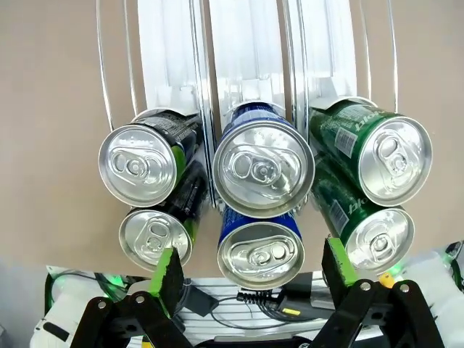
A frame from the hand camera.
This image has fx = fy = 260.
### please estimate depth for the can at pixel (x=263, y=163)
Tell me briefly.
It's roughly 129 mm from the lens.

### Set the gripper width for the can at pixel (x=263, y=163): how wide is it? Tell me briefly.
Close to 51 mm.

